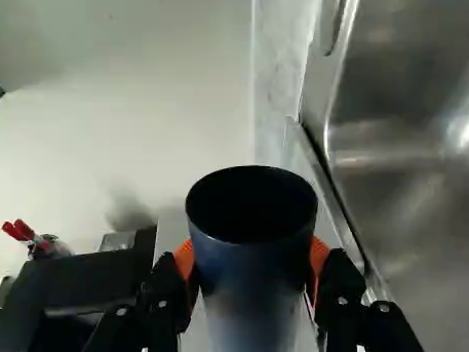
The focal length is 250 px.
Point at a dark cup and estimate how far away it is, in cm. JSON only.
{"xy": [237, 207], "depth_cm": 15.6}
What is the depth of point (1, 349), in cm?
43.1
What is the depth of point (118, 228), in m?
0.74
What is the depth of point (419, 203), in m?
0.33
